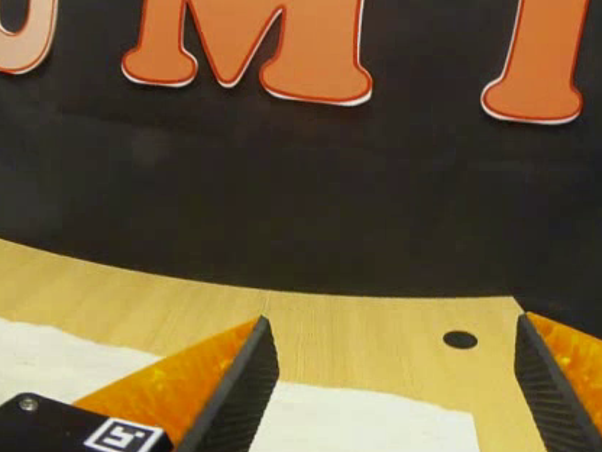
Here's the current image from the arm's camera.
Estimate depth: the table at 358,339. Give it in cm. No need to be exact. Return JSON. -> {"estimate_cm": 66}
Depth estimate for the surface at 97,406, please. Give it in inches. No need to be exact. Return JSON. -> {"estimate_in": 4}
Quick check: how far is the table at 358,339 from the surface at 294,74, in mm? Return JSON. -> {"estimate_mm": 435}
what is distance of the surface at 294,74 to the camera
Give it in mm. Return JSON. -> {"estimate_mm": 592}
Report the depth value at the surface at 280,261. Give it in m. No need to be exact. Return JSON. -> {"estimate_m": 0.74}
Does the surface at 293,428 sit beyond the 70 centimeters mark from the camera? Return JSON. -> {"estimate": false}
